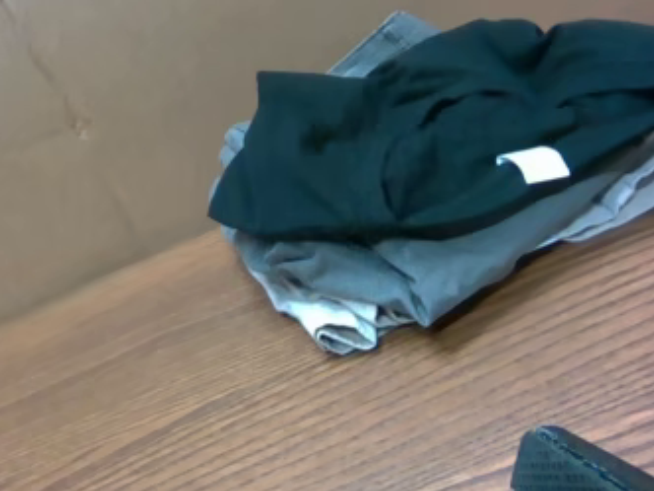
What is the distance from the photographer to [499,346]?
1.223 ft

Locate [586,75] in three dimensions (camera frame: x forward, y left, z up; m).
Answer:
(0.425, -0.158, 0.106)

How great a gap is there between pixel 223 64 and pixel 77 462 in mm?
369

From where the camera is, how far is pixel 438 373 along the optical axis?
369 mm

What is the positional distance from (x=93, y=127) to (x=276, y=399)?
0.336 m

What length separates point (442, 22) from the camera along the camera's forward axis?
2.034ft

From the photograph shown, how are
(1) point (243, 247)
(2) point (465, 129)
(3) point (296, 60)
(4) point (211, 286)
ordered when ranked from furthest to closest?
(3) point (296, 60) → (4) point (211, 286) → (1) point (243, 247) → (2) point (465, 129)

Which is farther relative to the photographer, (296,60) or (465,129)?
(296,60)

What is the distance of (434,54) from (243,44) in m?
0.184

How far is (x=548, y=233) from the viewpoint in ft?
1.338

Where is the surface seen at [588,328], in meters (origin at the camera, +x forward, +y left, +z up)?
(0.364, -0.134, -0.043)

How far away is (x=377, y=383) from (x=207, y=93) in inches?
13.41

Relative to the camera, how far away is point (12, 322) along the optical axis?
61.4 cm

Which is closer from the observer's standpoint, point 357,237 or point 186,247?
point 357,237

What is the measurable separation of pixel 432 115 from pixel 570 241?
116mm

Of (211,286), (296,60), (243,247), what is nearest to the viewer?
(243,247)

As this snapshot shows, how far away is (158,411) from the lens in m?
0.419

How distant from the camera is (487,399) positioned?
344 mm

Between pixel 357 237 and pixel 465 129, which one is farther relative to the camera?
pixel 465 129

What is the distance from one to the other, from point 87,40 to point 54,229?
7.52 inches

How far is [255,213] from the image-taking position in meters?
0.405

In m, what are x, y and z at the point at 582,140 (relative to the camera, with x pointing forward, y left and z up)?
(0.395, -0.144, 0.061)

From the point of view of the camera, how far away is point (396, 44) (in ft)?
1.785
